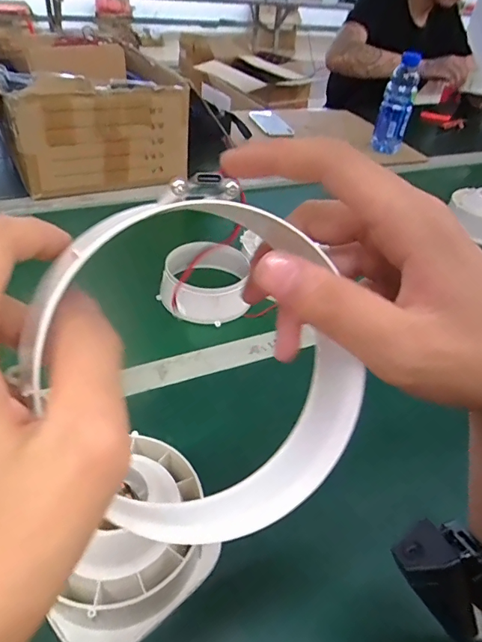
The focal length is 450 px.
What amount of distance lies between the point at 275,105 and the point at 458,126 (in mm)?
1352

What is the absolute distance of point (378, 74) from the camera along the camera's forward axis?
132.1 cm

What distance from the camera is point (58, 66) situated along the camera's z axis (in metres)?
0.784

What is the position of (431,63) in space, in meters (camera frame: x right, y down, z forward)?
(0.553, -0.746, 1.294)

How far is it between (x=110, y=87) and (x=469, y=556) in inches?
29.89

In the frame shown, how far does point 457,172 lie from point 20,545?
1.245m

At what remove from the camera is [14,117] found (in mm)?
666

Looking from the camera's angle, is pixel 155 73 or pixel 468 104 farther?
pixel 468 104

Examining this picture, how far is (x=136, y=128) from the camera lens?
0.758 m

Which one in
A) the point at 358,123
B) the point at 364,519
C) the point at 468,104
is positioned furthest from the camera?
the point at 468,104

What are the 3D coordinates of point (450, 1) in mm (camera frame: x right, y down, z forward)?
(636, -967, 1351)

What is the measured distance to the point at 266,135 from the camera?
109.7cm

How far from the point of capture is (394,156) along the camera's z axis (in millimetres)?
1076

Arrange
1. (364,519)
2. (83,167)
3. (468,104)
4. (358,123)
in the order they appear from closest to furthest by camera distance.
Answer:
(364,519) → (83,167) → (358,123) → (468,104)

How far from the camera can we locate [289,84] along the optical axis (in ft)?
7.572

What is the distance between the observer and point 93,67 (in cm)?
81.6

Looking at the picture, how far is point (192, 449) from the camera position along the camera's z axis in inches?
16.35

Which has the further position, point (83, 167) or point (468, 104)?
point (468, 104)

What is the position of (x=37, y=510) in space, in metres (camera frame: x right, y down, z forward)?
(-0.047, 0.044, 0.104)

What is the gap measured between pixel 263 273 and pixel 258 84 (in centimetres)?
254.2

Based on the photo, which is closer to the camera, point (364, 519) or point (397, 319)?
point (397, 319)

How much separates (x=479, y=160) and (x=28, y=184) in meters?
1.033

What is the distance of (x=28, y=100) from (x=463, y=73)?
1167mm
